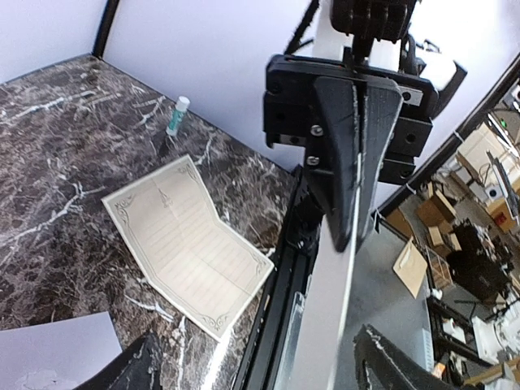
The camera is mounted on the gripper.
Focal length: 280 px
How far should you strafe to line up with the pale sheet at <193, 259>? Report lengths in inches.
left: 3.7 inches
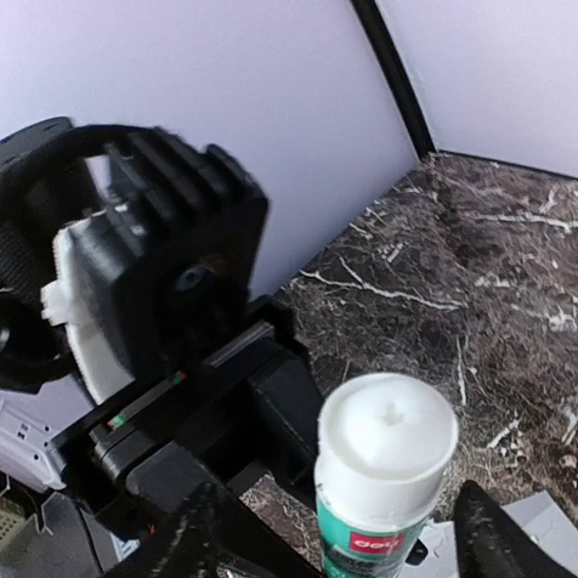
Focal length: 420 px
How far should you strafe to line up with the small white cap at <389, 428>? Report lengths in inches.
right: 0.3 inches
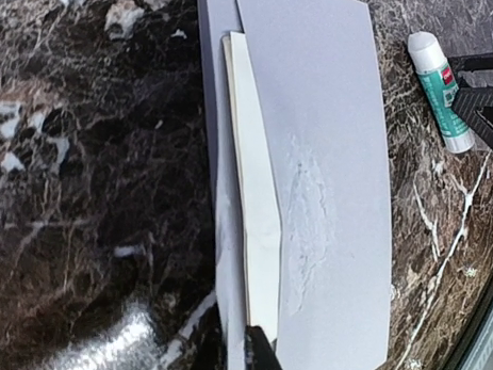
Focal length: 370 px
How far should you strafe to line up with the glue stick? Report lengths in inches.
right: 5.0 inches
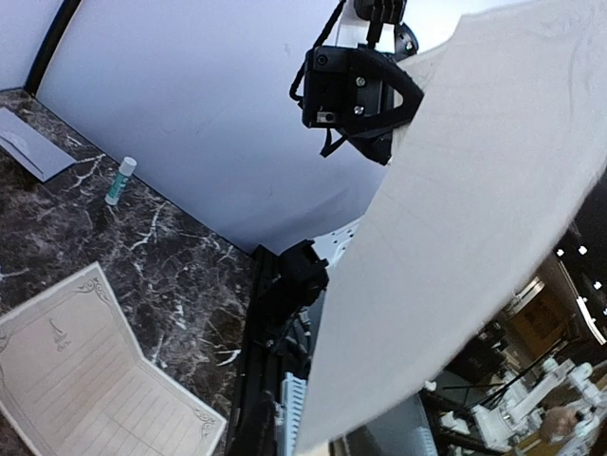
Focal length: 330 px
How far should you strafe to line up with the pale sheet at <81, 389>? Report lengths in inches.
left: 8.4 inches
